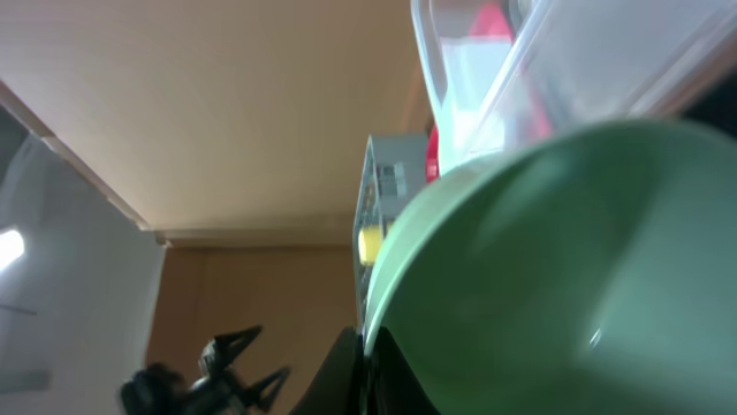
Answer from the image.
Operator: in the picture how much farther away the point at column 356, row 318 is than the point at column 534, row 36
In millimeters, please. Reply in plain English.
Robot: Looks like 1013 millimetres.
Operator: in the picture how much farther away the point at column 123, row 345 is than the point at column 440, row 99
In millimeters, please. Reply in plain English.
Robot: Looks like 2380 millimetres.
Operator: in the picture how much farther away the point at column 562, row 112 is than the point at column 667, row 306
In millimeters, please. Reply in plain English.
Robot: Looks like 167 millimetres.
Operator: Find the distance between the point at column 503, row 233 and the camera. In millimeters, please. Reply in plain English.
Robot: The depth is 121 millimetres.
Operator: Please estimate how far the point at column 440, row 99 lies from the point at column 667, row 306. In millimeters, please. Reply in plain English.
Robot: ~203 millimetres
